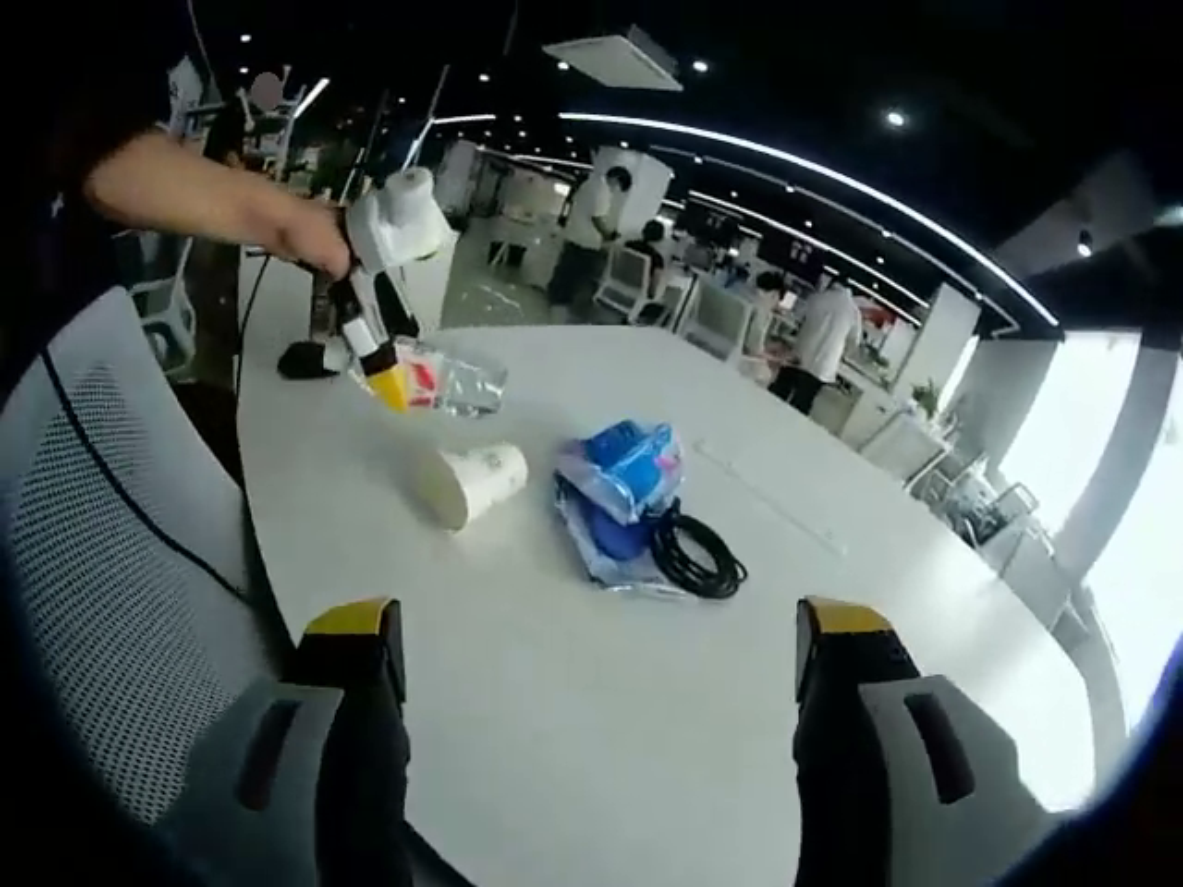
the white paper cup, width
(in meters) -> 0.05
I want to know how far the thin white strip seen at (662, 124) is from the white paper cup seen at (463, 485). (in meters) -> 5.05
